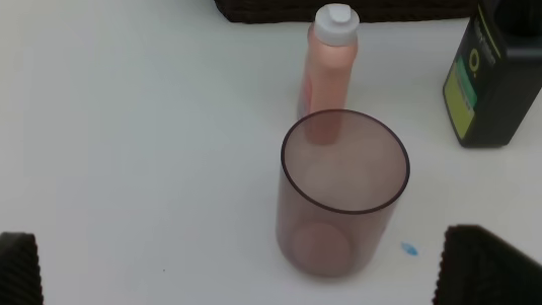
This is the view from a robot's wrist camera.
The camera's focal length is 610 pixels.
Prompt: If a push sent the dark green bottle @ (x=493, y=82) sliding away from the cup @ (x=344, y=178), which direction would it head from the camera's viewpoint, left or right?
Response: right

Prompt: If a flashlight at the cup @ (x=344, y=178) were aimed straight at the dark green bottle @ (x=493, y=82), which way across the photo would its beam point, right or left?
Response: right

